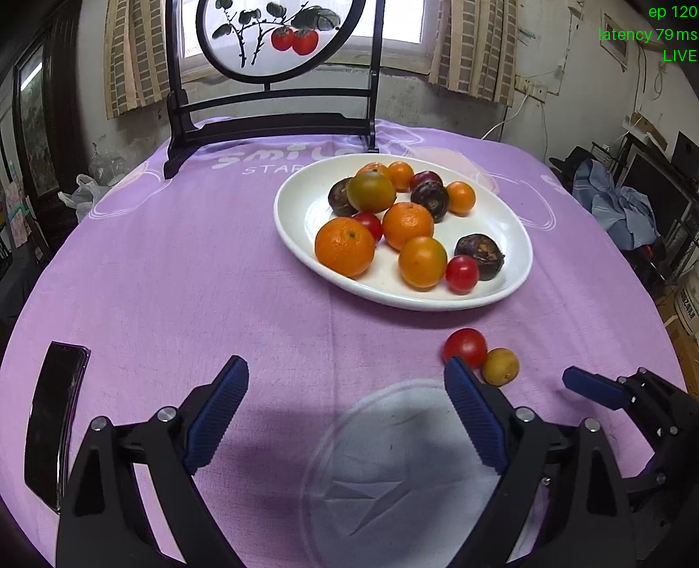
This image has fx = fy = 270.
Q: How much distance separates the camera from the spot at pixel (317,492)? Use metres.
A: 0.116 m
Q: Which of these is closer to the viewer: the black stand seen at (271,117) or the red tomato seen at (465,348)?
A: the red tomato
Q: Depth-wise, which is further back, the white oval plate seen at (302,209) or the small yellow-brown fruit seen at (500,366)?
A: the white oval plate
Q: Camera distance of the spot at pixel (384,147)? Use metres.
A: 0.426 m
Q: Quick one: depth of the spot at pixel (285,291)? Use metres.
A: 0.206 m
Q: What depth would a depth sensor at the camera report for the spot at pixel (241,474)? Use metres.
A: 0.118 m
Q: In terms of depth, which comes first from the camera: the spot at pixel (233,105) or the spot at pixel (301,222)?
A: the spot at pixel (301,222)
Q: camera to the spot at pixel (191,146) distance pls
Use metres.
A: 0.387 m
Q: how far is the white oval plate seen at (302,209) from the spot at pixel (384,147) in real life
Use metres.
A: 0.263 m
